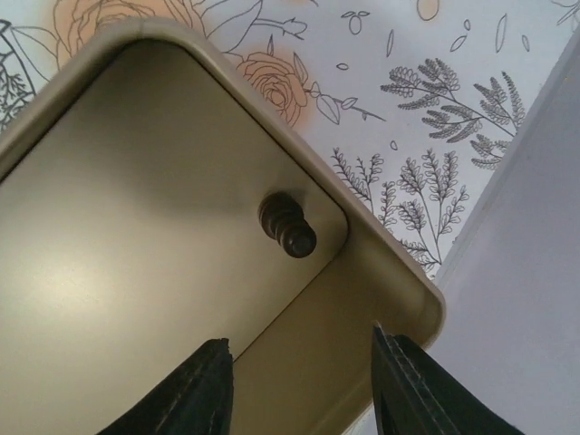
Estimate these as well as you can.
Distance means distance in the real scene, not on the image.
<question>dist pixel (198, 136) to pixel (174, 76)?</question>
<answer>~1.9 cm</answer>
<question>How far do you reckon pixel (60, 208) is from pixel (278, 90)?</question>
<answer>~7.6 cm</answer>
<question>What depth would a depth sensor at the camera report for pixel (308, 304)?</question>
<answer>~14.8 cm</answer>
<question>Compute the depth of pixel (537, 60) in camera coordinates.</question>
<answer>~15.4 cm</answer>
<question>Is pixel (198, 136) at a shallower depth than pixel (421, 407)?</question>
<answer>no</answer>
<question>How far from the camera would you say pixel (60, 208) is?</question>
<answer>~11.8 cm</answer>
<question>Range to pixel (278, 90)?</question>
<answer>~12.7 cm</answer>
